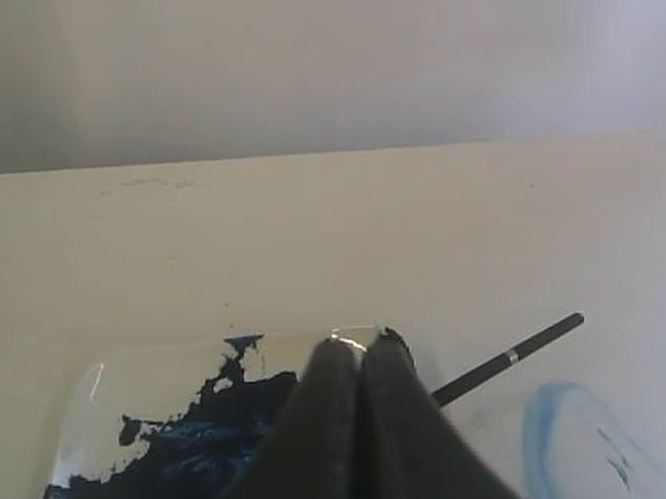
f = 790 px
**How far does the camera sit from the spot at (18,395)?**
approximately 57.7 cm

**Estimate the distance between the camera and the spot at (395,454).**
approximately 8.9 cm

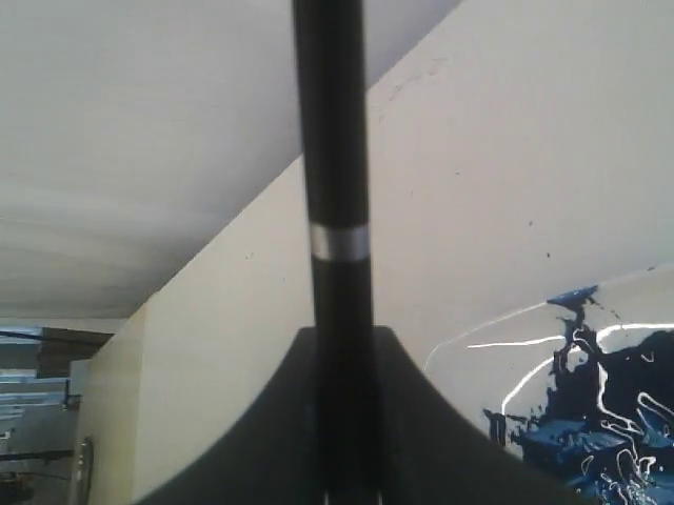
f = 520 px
**How far does the camera sit from the spot at (28,117)?**
approximately 66.4 cm

**Estimate the distance between the camera and the spot at (493,235).**
approximately 32.0 cm

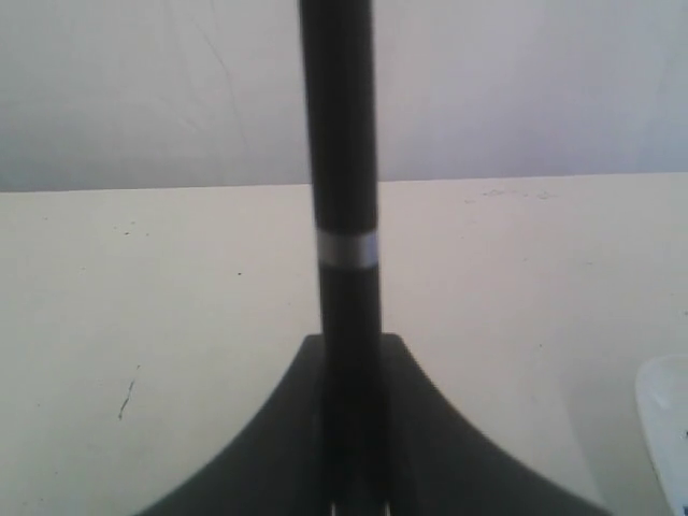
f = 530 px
**How far does the camera sit from the spot at (576,43)?**
approximately 53.7 cm

**Estimate the distance between the camera and the spot at (256,68).**
approximately 56.8 cm

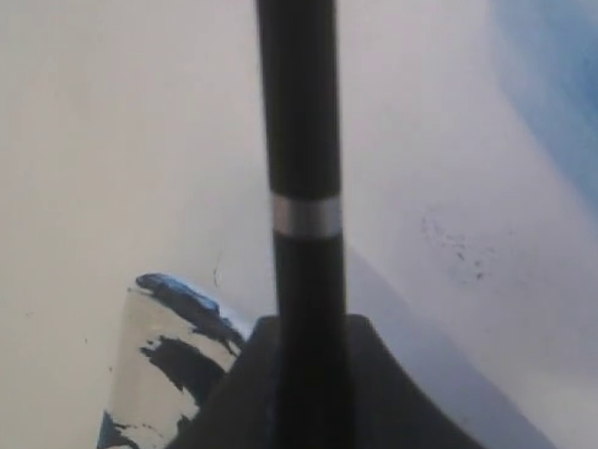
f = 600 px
**How far does the camera sit from the spot at (117,298)?**
approximately 24.1 cm

**Estimate the distance between the camera and the spot at (26,362).**
approximately 35.2 cm

